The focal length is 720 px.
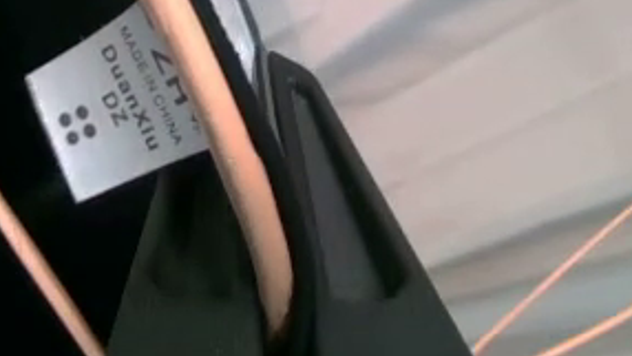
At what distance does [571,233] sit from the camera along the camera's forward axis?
126.5 cm

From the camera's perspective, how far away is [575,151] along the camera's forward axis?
1.317 m

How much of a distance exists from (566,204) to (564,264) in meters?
0.098

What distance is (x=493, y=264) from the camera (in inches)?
53.69

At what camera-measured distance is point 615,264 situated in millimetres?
1223

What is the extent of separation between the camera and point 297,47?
5.157 ft

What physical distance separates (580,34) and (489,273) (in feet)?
1.449

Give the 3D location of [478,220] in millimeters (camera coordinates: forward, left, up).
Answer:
(1451, -297, -75)

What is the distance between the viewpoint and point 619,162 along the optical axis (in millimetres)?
1248

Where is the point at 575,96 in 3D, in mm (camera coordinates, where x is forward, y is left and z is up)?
(1297, -430, 143)

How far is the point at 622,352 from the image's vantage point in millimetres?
1263

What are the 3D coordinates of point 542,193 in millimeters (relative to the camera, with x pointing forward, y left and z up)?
(1362, -389, -22)

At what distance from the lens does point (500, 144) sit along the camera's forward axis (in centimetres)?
140.9

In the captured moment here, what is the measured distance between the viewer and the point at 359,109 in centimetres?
156.4
